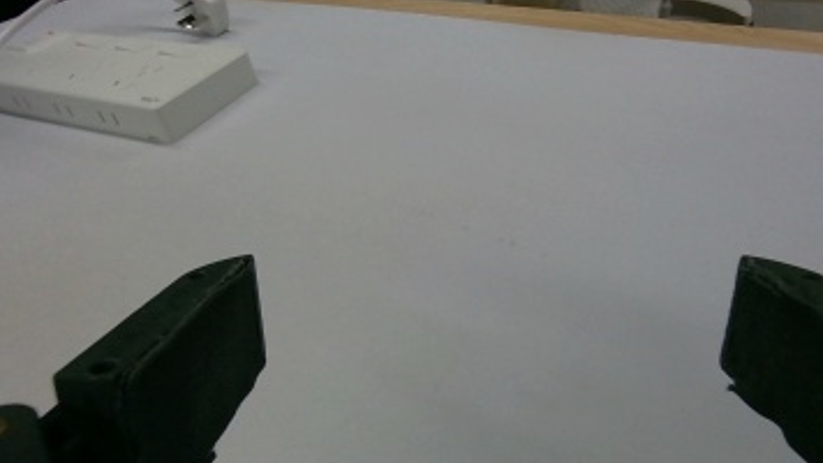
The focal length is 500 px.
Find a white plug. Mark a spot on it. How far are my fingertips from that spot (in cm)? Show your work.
Where the fingertips would meet: pixel (485, 269), depth ≈ 11.2 cm
White plug: pixel (206, 5), depth ≈ 41.6 cm
Ahead = object depth - fingertip depth = 41.6 - 11.2 = 30.4 cm
Right of the fingertips ≈ -20.7 cm
Down from the fingertips ≈ -20.2 cm
Distance = sqrt(ahead^2 + right^2 + down^2) = sqrt(30.4^2 + (-20.7)^2 + (-20.2)^2) = 42.0 cm
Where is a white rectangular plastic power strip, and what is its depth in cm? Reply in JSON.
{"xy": [130, 86], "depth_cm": 31.4}
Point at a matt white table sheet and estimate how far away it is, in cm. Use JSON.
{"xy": [495, 188], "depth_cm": 24.5}
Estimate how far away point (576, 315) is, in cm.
18.4
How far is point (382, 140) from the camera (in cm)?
28.7
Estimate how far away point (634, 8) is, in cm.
173.4
